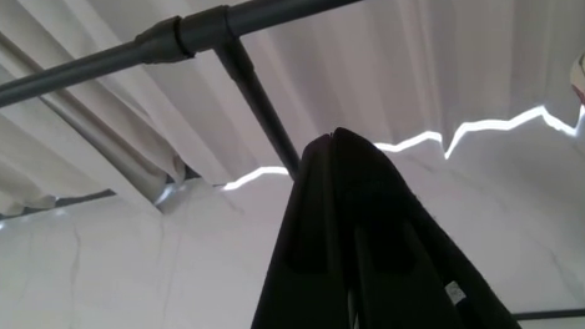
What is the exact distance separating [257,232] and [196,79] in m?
0.625

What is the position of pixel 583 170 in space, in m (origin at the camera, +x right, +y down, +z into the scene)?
(0.942, 0.019, 1.278)

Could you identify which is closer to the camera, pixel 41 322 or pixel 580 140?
pixel 580 140

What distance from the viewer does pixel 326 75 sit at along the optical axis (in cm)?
135.7

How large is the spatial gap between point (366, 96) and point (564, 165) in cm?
69.4

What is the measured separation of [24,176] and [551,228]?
7.054 ft

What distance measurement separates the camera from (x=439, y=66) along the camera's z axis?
1.294 m

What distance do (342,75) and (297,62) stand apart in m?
0.167

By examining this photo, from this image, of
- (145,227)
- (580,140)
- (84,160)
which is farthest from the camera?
(145,227)

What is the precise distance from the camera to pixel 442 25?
117.8cm

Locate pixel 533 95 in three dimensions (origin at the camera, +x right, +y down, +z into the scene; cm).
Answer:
(84.2, -24.2, 138.3)

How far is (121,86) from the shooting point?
134.9 cm

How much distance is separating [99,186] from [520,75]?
1819 mm

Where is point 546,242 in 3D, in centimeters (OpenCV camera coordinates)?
(76.8, 23.7, 119.8)

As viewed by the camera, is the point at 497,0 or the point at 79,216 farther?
the point at 79,216

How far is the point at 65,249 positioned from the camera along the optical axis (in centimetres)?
188.5

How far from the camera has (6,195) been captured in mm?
1932

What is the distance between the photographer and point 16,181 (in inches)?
74.41

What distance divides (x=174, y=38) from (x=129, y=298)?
1.571m

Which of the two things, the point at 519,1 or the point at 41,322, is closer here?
the point at 519,1

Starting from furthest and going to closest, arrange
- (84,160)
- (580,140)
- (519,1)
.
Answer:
(84,160)
(580,140)
(519,1)

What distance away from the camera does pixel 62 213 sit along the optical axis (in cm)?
202.3

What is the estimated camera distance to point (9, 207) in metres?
2.017
